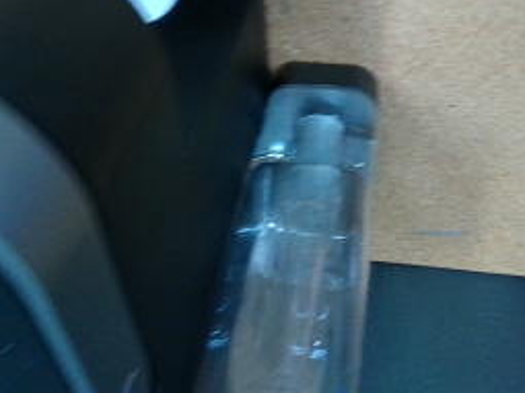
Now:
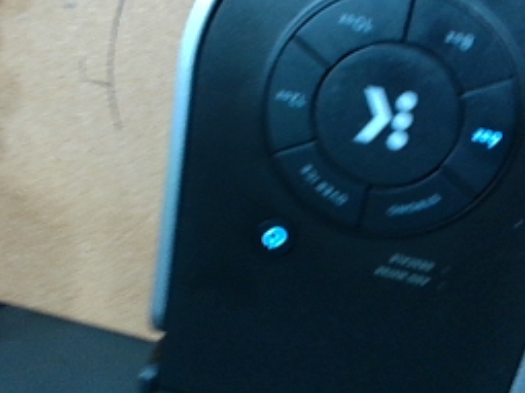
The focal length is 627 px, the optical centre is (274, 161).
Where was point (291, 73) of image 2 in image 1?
out of view
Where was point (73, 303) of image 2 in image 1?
out of view
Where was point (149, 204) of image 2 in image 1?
hidden
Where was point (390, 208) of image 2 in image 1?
out of view
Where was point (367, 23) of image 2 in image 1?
out of view
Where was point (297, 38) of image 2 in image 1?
out of view
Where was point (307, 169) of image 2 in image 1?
out of view
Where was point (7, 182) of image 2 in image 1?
out of view
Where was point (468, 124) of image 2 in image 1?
out of view
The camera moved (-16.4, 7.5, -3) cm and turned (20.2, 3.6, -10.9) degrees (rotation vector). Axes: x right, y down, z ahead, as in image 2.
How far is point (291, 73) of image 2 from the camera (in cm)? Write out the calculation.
Same point in image 1: out of view, so can't triangulate
Depth ≈ 17.0 cm
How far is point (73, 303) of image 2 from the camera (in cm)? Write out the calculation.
Same point in image 1: out of view, so can't triangulate
Depth ≈ 59.6 cm
